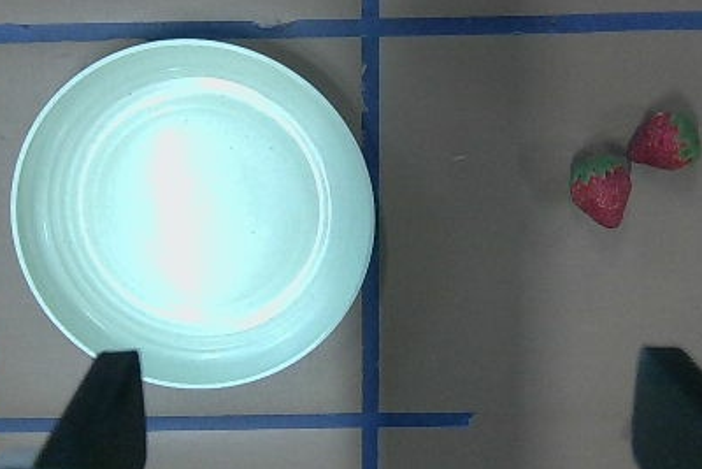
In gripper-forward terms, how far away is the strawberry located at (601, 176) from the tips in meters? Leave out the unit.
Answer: 0.29
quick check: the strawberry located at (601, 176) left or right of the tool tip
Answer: right
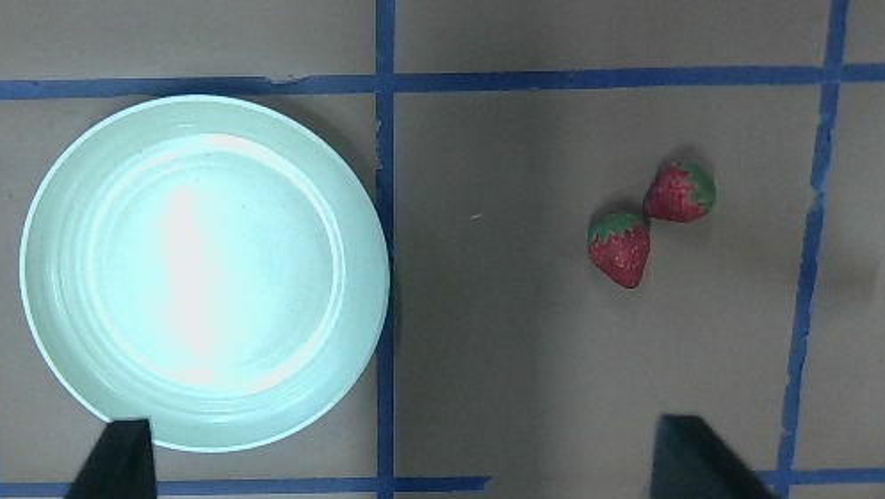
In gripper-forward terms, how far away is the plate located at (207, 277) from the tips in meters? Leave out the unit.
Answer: 0.30
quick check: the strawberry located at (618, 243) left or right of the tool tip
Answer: right
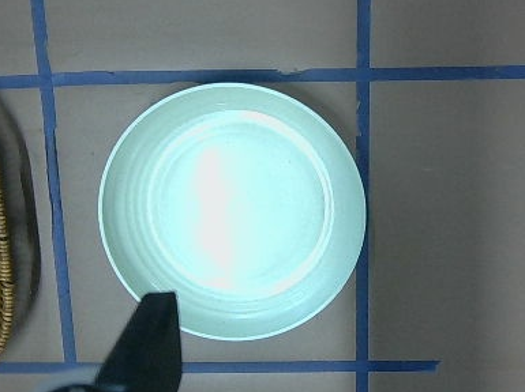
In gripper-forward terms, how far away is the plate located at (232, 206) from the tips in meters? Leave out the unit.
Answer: 0.32
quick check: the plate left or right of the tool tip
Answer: left
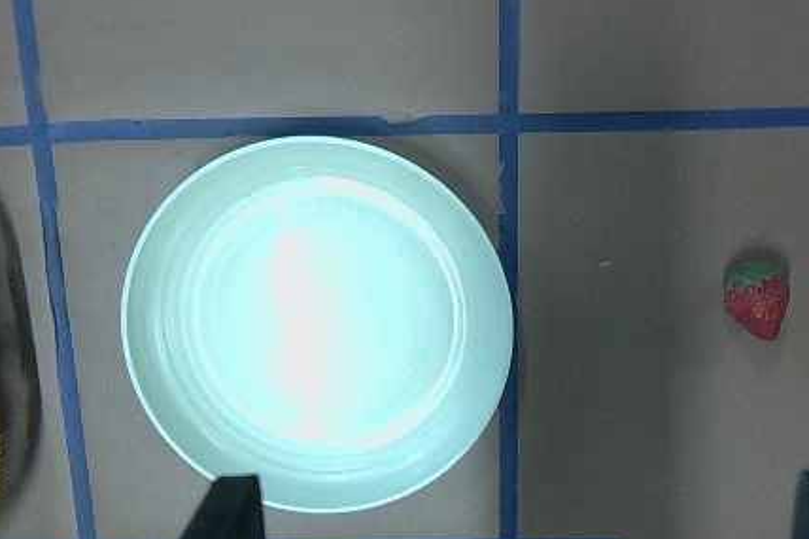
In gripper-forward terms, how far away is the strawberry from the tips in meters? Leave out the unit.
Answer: 0.28
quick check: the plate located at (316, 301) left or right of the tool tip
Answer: left
